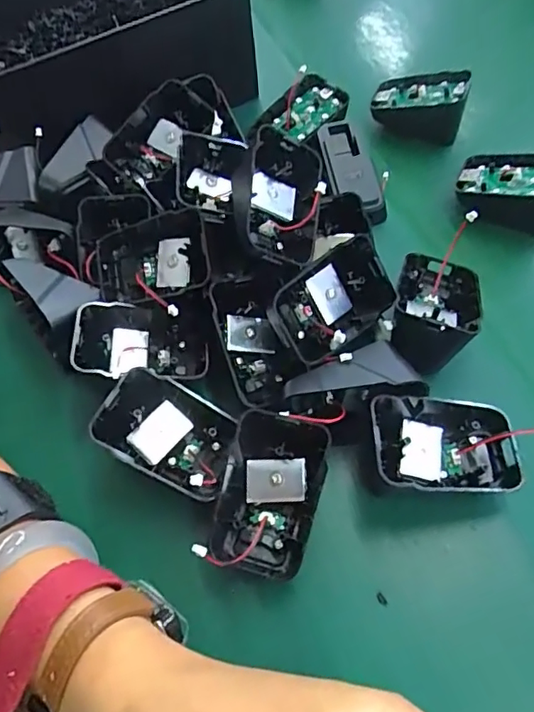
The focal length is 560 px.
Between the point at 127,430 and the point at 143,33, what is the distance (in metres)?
0.267

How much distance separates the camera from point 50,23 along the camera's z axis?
1.542 ft

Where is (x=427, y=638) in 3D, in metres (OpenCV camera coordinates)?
(0.078, 0.137, 0.272)

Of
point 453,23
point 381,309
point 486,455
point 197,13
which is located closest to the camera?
point 486,455

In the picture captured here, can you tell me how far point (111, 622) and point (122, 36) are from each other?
13.60 inches

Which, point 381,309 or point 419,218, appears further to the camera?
point 419,218

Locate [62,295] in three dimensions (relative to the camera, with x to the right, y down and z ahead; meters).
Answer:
(-0.113, -0.033, 0.309)

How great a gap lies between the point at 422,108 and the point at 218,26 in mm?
155

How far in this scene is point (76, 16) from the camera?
473mm

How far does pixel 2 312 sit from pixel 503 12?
0.812m

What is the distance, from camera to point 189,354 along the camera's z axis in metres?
0.316

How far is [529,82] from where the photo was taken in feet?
2.625

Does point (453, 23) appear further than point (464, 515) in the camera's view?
Yes

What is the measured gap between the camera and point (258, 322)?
0.309 meters

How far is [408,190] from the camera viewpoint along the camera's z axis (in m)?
0.397

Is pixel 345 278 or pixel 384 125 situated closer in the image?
pixel 345 278

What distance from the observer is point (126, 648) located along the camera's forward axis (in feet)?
0.563

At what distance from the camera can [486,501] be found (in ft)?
0.881

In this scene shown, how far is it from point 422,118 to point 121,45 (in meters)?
0.216

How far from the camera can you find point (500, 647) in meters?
0.271

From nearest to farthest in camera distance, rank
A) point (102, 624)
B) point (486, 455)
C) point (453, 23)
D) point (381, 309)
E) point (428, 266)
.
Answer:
point (102, 624)
point (486, 455)
point (381, 309)
point (428, 266)
point (453, 23)

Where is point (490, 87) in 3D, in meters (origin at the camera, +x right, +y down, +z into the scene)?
(0.342, -0.412, 0.856)

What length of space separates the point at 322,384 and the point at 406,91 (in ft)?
0.908
